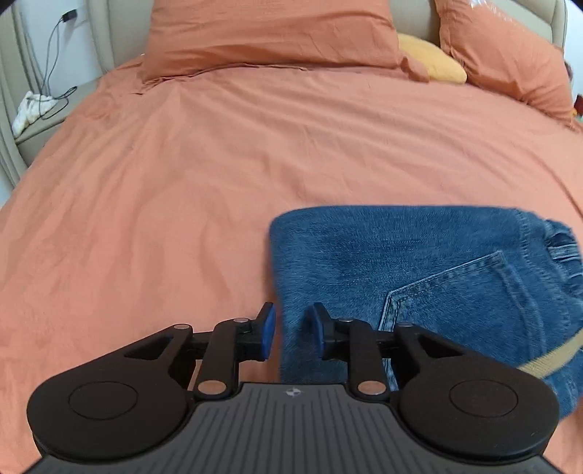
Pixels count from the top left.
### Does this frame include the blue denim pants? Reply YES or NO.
YES

